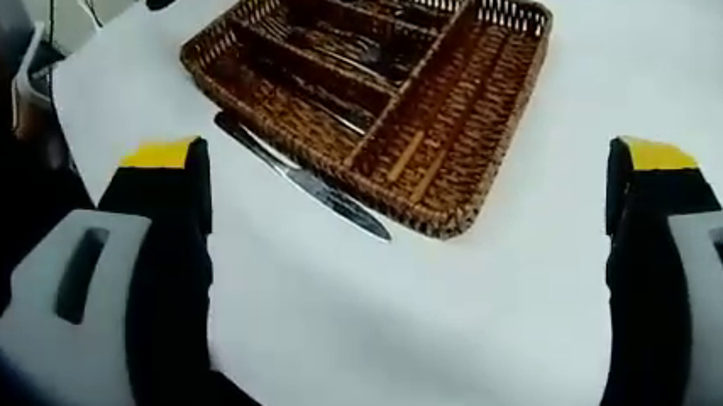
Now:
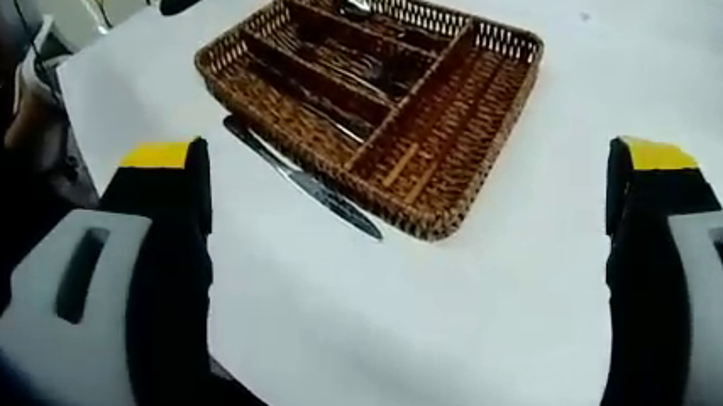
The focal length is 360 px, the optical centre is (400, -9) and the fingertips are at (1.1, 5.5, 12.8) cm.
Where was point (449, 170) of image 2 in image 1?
[459, 158]
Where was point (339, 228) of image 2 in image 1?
[344, 228]
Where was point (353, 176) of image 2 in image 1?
[353, 174]
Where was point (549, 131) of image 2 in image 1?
[561, 107]
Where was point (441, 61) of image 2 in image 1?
[442, 39]
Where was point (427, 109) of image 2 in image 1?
[431, 92]
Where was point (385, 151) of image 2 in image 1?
[387, 142]
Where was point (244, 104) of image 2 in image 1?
[233, 99]
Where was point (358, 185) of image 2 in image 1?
[359, 183]
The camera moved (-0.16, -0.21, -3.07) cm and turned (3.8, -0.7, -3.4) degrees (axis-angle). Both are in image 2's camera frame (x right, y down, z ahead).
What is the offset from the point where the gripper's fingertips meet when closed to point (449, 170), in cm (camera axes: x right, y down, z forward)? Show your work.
Match in image 1: (459, 158)
Lens distortion: too large to triangulate
Depth by eye: about 30.4 cm
Right of the camera: about 4.6 cm
Down from the camera: about 16.7 cm
Offset = (right, down, depth) - fingertips = (4.6, 16.7, 30.4) - (1.1, 5.5, 12.8) = (3.5, 11.2, 17.6) cm
Would closing now pinch that exact spot? no
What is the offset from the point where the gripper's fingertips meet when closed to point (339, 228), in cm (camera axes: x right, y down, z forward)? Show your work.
Match in image 1: (344, 228)
Lens distortion: too large to triangulate
Depth by eye: about 25.7 cm
Right of the camera: about -5.3 cm
Down from the camera: about 20.5 cm
Offset = (right, down, depth) - fingertips = (-5.3, 20.5, 25.7) - (1.1, 5.5, 12.8) = (-6.4, 15.0, 12.9) cm
Would closing now pinch that exact spot? no
